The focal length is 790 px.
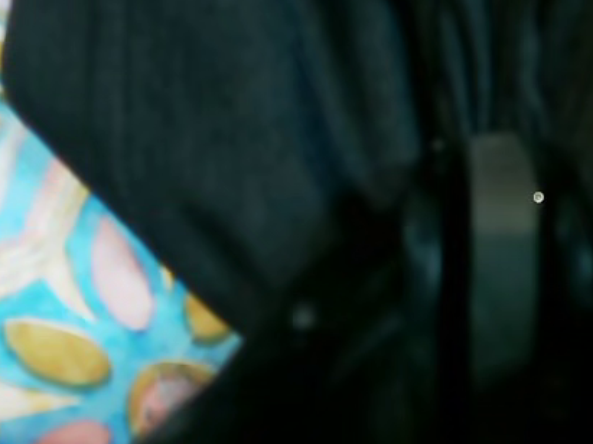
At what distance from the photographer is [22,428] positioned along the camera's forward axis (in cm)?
13.7

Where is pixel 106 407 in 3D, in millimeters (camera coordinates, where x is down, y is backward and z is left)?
(29, -132, 28)

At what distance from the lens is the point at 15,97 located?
0.133 meters

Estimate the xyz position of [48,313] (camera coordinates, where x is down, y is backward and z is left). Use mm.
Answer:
(15, -135, 37)

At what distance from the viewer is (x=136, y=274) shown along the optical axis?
130mm

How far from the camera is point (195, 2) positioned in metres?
0.122

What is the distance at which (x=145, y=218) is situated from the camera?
12.2cm

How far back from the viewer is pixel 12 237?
5.41 inches

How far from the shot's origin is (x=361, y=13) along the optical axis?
0.373 feet

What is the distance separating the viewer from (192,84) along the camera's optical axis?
0.121 metres

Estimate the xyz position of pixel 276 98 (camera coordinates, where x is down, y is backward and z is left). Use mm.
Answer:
(-18, -118, 2)

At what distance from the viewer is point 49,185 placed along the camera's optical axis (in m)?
0.135
